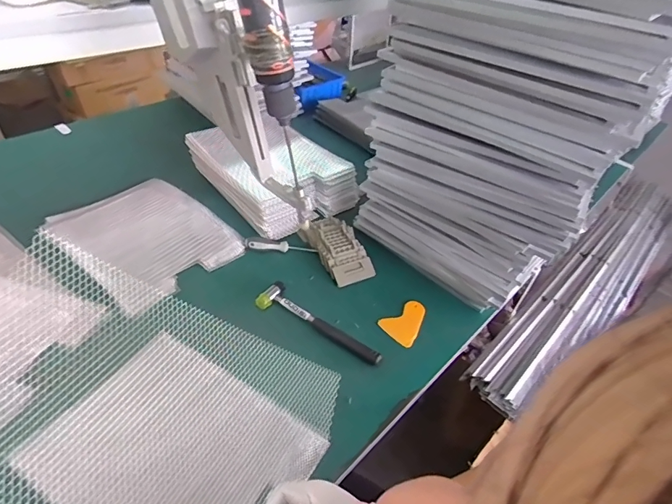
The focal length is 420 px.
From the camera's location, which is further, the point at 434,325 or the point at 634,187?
the point at 634,187

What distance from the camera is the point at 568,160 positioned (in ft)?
1.78

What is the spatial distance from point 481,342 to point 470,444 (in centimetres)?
29.5

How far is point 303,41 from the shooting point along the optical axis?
1230 millimetres

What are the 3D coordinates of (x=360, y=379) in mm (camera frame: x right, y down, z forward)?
(41, 207, 686)

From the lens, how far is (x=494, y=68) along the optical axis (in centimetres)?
53.3

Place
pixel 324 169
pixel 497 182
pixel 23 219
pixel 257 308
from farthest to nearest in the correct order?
pixel 23 219 → pixel 324 169 → pixel 257 308 → pixel 497 182

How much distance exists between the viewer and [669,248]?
1.45 meters

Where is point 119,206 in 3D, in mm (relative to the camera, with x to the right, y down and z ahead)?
(-459, -98, 898)

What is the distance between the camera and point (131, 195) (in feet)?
3.05

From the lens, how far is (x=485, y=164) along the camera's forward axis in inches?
24.47

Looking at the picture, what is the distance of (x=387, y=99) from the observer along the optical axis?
665mm

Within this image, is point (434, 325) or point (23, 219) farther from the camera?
point (23, 219)

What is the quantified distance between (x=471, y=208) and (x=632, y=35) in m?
0.30

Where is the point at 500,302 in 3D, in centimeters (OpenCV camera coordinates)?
(28.8, 8.8, 74.3)

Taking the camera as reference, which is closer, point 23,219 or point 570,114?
point 570,114

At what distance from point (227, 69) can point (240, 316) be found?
46.6cm

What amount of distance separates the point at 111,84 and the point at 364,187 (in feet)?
6.67

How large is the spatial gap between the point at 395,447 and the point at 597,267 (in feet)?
2.52

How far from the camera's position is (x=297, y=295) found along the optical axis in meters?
0.79

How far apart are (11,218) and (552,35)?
4.360ft

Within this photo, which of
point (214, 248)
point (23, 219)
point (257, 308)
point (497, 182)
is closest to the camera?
point (497, 182)

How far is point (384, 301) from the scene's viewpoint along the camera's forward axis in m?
0.81
